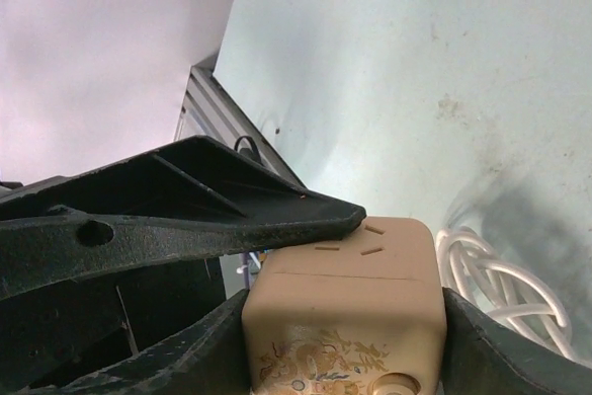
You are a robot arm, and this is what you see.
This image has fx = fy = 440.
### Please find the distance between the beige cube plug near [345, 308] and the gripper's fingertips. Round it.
It measures 4 centimeters.

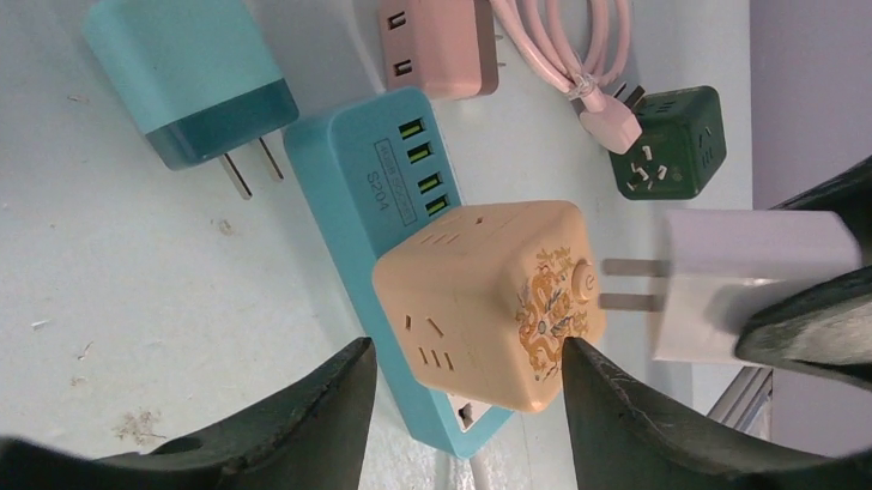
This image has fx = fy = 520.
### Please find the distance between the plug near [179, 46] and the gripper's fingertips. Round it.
It measures 12 centimeters.

